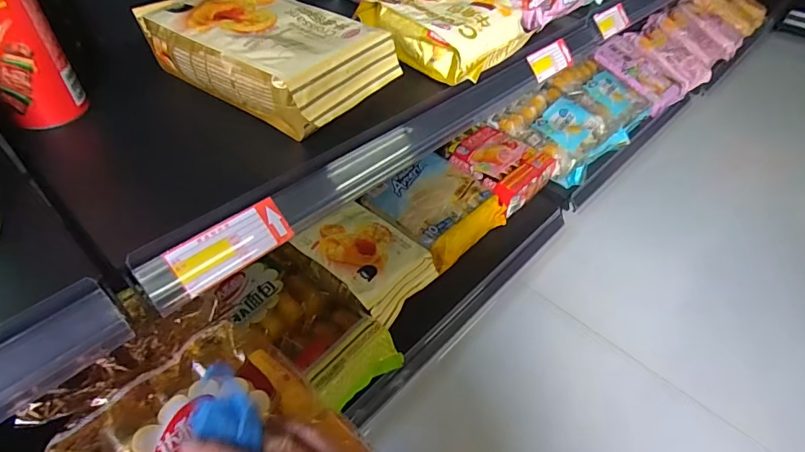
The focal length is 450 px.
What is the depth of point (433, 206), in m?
0.75
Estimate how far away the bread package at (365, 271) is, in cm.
69.5
